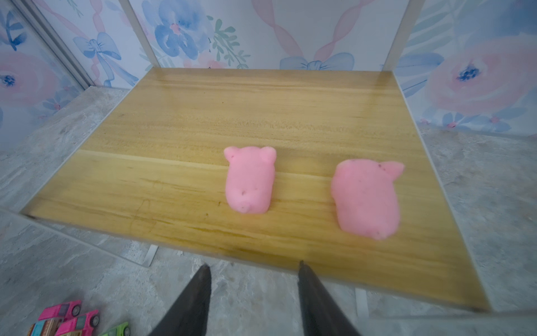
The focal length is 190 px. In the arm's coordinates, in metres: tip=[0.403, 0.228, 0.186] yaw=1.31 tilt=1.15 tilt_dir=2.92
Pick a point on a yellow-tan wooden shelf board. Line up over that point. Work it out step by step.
Yellow-tan wooden shelf board: at (138, 186)
Going straight down, the gripper lands at: (264, 308)
Gap right in the image ~ -0.087 m
Gap up in the image ~ 0.062 m
Image right, in the arm's axes = (cos(yaw), sin(yaw)) = (cos(1.31), sin(1.31)) = (0.258, 0.966)
Image up, in the arm's axes = (-sin(yaw), cos(yaw)) = (-0.966, 0.258)
Move = gap right * image right + gap up * image up = -0.087 * (0.258, 0.966) + 0.062 * (-0.966, 0.258) = (-0.082, -0.068) m
Target = tip + move = (0.403, 0.228) + (-0.082, -0.068) = (0.321, 0.160) m
Distance to move = sqrt((-0.082)**2 + (-0.068)**2) = 0.107 m
Already lined up (within 0.02 m)? 0.107 >= 0.02, so no
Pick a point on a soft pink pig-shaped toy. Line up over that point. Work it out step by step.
Soft pink pig-shaped toy: at (364, 195)
Going straight down, the gripper lands at: (264, 308)
Gap right in the image ~ 0.059 m
Gap up in the image ~ 0.029 m
Image right, in the arm's axes = (cos(yaw), sin(yaw)) = (cos(1.31), sin(1.31)) = (0.258, 0.966)
Image up, in the arm's axes = (-sin(yaw), cos(yaw)) = (-0.966, 0.258)
Move = gap right * image right + gap up * image up = 0.059 * (0.258, 0.966) + 0.029 * (-0.966, 0.258) = (-0.013, 0.064) m
Target = tip + move = (0.403, 0.228) + (-0.013, 0.064) = (0.390, 0.292) m
Distance to move = sqrt((-0.013)**2 + 0.064**2) = 0.065 m
Already lined up (within 0.02 m)? 0.065 >= 0.02, so no
